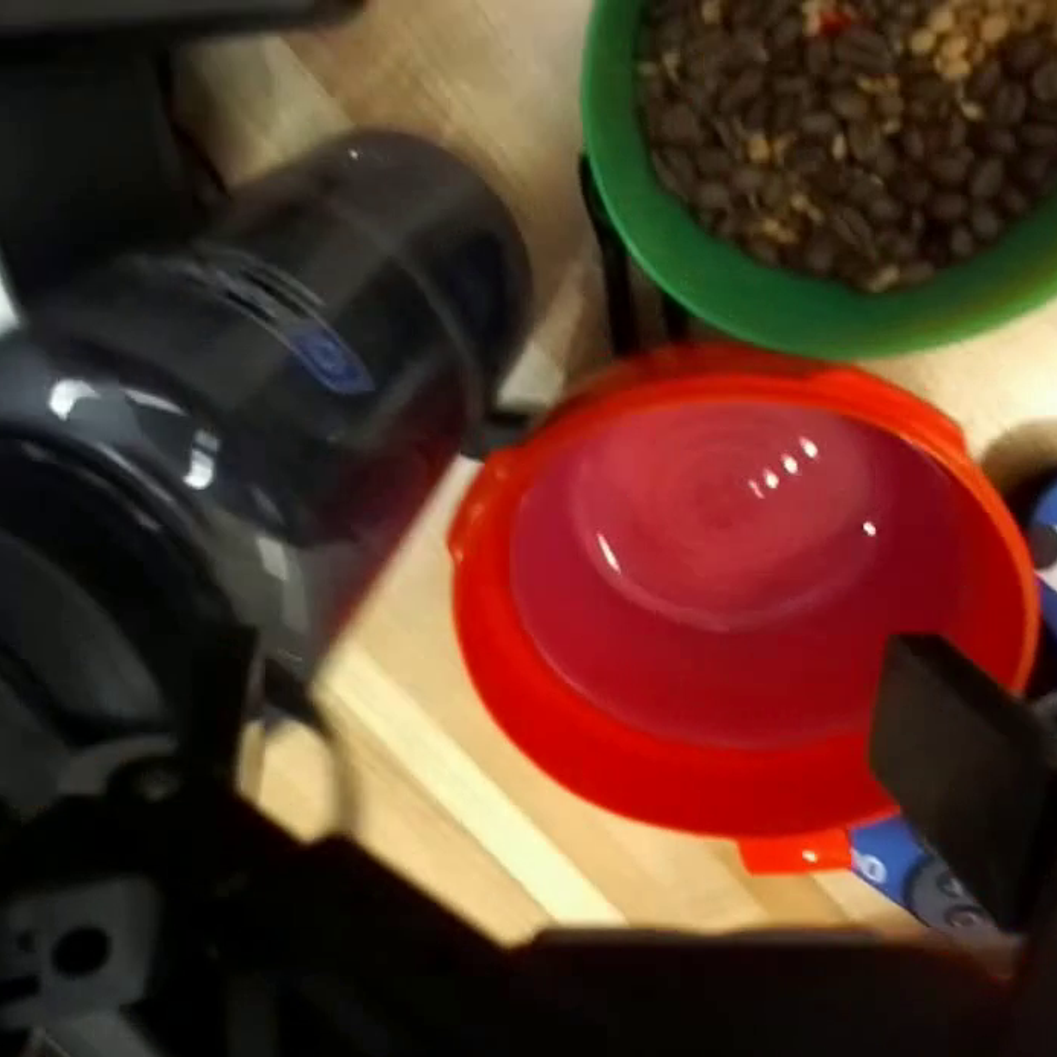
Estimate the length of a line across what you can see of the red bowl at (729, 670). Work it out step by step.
Physical span ≈ 14.0 cm
Opposite edges: (550, 777), (926, 405)
Span in pixels = √((926 − 550)² + (777 − 405)²) = 529 px
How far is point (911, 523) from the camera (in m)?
0.318
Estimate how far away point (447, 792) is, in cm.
44.6
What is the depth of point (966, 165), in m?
0.254
